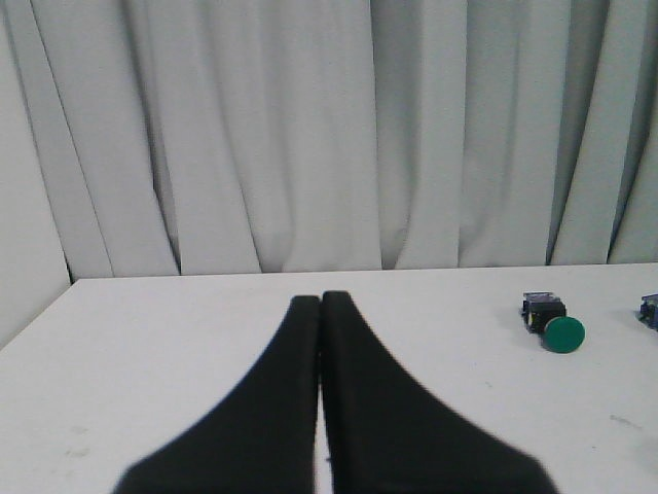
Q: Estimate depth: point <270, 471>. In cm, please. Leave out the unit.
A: 5.9
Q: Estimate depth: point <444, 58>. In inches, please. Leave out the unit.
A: 22.8
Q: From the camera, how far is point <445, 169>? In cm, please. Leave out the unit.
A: 63.3
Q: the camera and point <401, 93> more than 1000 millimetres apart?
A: No
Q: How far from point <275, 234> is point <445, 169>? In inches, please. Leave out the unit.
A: 9.5
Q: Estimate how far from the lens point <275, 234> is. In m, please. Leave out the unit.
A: 0.687
